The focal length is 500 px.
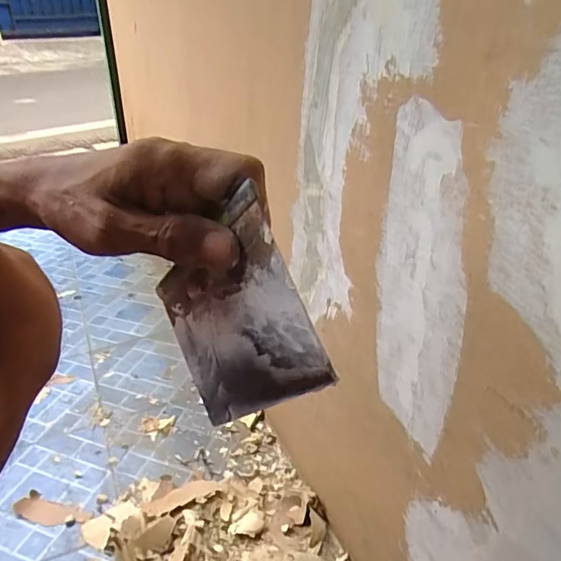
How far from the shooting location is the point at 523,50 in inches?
9.43

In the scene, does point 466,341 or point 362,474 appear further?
point 362,474

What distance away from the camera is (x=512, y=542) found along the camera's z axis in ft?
1.043

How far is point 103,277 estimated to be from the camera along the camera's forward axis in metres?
1.201

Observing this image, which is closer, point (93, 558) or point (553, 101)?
point (553, 101)

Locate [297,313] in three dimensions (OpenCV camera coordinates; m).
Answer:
(0.007, 0.013, 0.200)

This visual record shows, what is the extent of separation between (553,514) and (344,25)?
14.07 inches

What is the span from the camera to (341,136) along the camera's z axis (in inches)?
15.88

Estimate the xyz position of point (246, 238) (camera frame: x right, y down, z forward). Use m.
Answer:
(-0.015, -0.018, 0.215)

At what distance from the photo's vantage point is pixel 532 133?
243 mm

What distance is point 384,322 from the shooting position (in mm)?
404

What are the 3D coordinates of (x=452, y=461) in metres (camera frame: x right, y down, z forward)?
(0.125, 0.132, 0.361)

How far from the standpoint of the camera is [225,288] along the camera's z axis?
23.6 cm

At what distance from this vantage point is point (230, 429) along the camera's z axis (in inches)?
29.73

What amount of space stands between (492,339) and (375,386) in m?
0.164

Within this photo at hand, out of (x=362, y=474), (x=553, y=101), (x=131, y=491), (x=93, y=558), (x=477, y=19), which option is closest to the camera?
(x=553, y=101)

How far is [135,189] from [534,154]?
0.630 feet

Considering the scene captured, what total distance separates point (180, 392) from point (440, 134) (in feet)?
2.163

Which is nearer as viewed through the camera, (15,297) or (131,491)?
(15,297)

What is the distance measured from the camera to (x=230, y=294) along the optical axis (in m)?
0.234

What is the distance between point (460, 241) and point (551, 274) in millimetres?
62

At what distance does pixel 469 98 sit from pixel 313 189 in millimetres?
209

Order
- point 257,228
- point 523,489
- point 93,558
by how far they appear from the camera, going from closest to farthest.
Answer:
point 257,228 < point 523,489 < point 93,558
